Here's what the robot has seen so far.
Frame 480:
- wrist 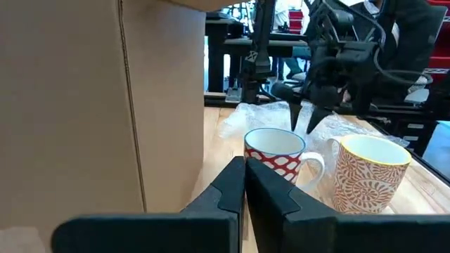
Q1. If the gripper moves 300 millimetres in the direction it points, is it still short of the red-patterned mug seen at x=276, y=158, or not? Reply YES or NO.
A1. NO

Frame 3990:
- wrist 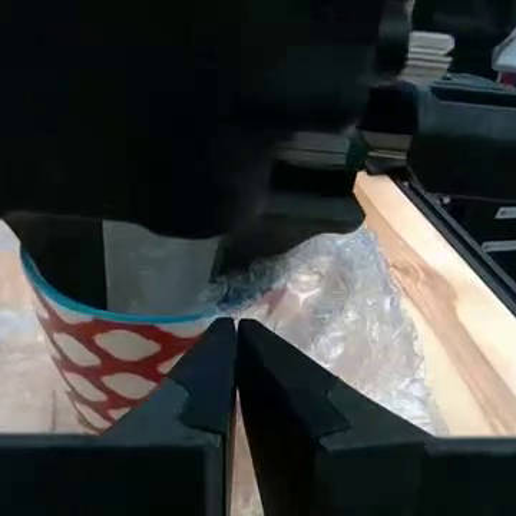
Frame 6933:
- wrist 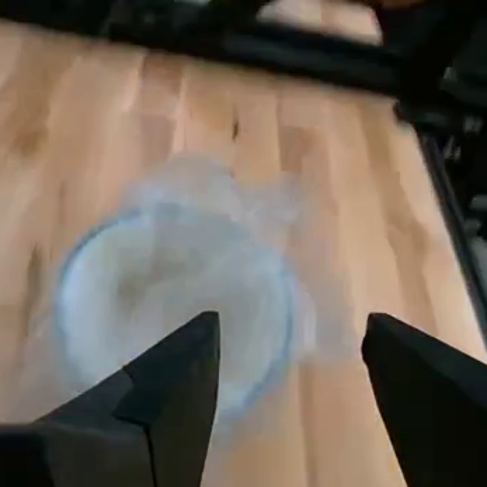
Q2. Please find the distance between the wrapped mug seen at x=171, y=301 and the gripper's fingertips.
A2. 180 millimetres

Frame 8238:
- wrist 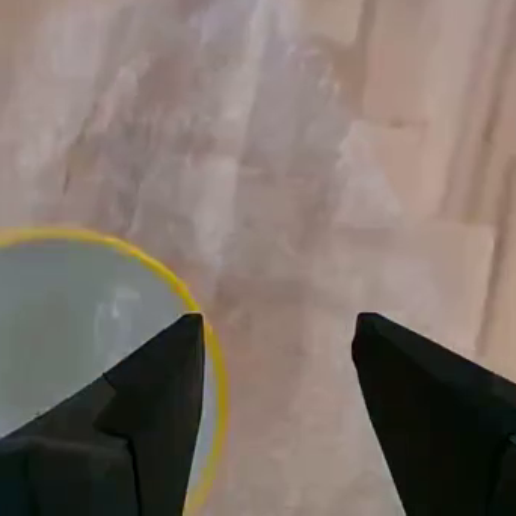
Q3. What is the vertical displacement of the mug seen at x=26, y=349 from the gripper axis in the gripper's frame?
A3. 61 millimetres down

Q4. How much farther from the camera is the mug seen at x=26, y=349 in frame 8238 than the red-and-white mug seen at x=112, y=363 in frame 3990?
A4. 71 millimetres

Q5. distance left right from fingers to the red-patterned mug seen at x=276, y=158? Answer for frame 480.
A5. 52 millimetres right

